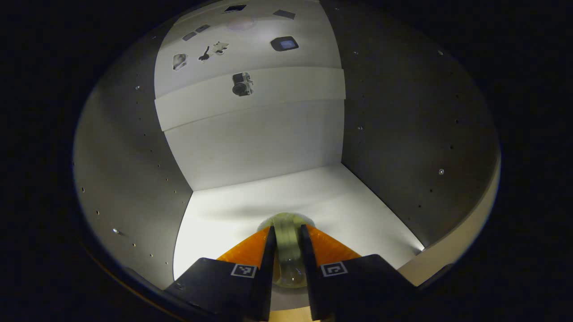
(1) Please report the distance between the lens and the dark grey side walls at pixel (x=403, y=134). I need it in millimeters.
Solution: 134 mm
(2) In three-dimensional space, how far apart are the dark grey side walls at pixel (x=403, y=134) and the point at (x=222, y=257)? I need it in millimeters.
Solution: 237 mm
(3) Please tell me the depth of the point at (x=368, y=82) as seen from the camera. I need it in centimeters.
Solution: 15.9 cm
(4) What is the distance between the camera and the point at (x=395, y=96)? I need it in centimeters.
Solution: 12.3 cm
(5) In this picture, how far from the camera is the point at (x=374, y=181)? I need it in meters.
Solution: 0.215 m
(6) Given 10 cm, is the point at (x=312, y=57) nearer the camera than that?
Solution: no
